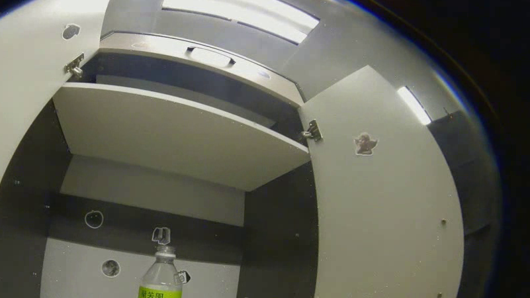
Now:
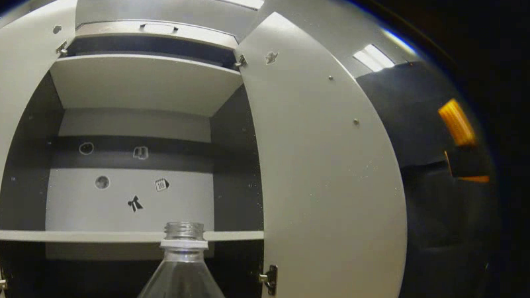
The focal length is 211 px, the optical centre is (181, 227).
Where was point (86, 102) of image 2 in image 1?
[99, 152]
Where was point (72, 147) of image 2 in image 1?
[76, 214]
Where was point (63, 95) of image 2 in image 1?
[69, 134]
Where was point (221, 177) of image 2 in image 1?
[249, 274]
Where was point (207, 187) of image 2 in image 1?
[232, 284]
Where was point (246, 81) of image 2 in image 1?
[315, 160]
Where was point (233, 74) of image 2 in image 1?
[297, 148]
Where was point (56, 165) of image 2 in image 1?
[55, 235]
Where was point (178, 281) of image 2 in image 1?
moved
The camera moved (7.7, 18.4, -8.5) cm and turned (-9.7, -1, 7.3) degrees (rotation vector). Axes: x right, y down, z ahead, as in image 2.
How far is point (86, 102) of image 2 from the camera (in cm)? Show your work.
Match in image 1: (99, 152)
Lens distortion: too large to triangulate
Depth by eye: about 48.4 cm
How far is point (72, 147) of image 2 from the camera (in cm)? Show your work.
Match in image 1: (76, 214)
Lens distortion: too large to triangulate
Depth by eye: about 51.1 cm
